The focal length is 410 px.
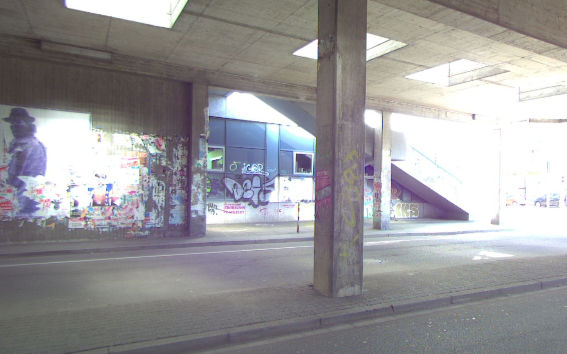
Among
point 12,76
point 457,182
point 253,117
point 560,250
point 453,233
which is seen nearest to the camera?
point 560,250

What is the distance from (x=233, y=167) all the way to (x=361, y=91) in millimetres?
12029

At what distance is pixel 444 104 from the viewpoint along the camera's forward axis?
16.4 meters

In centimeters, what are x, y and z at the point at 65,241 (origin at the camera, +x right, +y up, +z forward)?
(-548, -158, 1121)

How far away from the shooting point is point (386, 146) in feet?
51.6

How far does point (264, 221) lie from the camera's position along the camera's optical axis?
55.3 feet

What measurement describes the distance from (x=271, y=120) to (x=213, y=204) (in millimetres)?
4167

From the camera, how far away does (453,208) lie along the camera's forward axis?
67.6 ft

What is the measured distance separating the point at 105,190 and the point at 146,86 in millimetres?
3021

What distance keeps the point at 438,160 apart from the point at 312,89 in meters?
18.1

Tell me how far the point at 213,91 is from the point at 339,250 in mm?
12603

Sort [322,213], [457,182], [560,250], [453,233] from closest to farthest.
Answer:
[322,213]
[560,250]
[453,233]
[457,182]

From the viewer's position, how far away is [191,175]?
1268cm

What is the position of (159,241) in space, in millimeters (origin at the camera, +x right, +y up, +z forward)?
(-3218, -1627, 11281)

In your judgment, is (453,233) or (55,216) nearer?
(55,216)

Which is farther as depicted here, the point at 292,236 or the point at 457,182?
the point at 457,182

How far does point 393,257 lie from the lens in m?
8.60

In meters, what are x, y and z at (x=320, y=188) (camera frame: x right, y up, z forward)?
(0.49, -0.15, 5.36)

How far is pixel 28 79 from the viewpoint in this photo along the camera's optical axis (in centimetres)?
1125

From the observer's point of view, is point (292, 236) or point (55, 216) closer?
point (55, 216)

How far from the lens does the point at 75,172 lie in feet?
38.1

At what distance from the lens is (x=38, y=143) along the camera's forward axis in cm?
1130

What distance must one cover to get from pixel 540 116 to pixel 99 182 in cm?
1821
